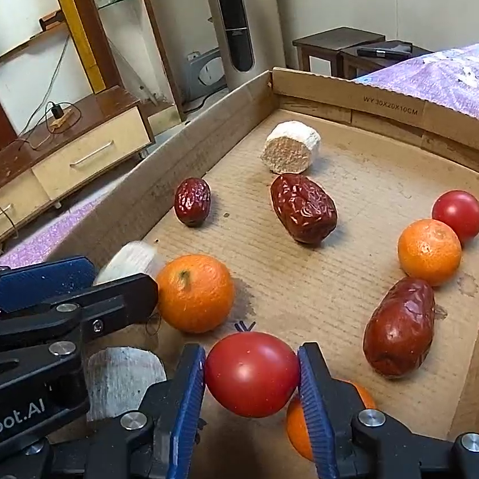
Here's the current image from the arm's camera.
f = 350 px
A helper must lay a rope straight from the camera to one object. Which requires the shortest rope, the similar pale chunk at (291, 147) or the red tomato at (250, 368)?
The red tomato
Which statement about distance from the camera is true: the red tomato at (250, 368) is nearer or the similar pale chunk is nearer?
The red tomato is nearer
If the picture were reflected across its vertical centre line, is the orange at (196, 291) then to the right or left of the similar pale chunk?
Right
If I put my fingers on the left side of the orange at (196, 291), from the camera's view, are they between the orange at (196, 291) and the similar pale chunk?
No
